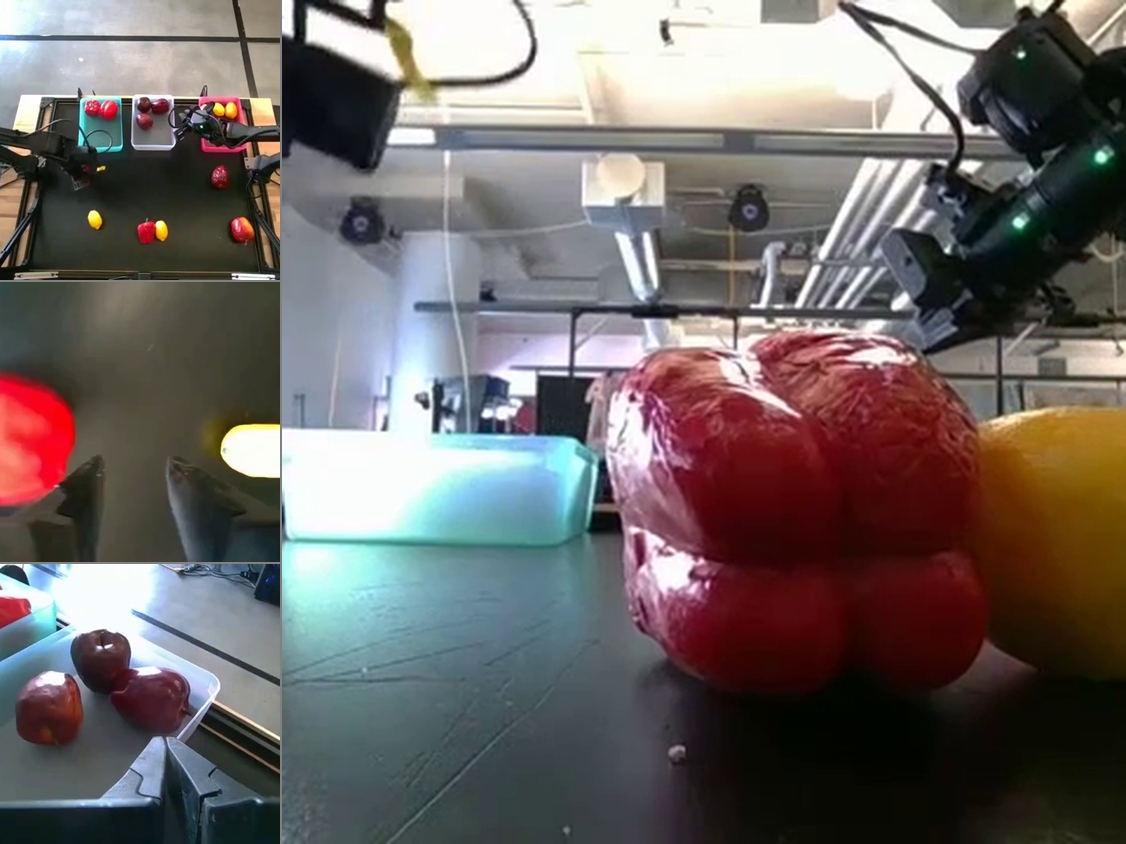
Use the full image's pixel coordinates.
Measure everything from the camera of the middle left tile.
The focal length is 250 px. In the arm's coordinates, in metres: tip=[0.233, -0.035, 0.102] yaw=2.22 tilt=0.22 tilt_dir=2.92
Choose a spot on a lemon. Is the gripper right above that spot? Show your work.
Lemon: at (262, 449)
Going straight down, the gripper lands at: (106, 418)
Error right in the picture ≈ 0.127 m
Error up in the picture ≈ -0.025 m
Picture right, in the arm's axes = (cos(yaw), sin(yaw)) = (cos(2.22), sin(2.22)) = (-0.605, 0.797)
Picture up, in the arm's axes = (-sin(yaw), cos(yaw)) = (-0.797, -0.605)
Move = error right · picture right + error up · picture up = 0.127 · (-0.605, 0.797) + (-0.025) · (-0.797, -0.605) = (-0.057, 0.116) m
New position = tip + move = (0.233, -0.035) + (-0.057, 0.116) = (0.176, 0.081) m
Distance to move = √((-0.057)² + 0.116²) = 0.129 m
Lined up (within 0.02 m)? 0.129 ≥ 0.02, so no
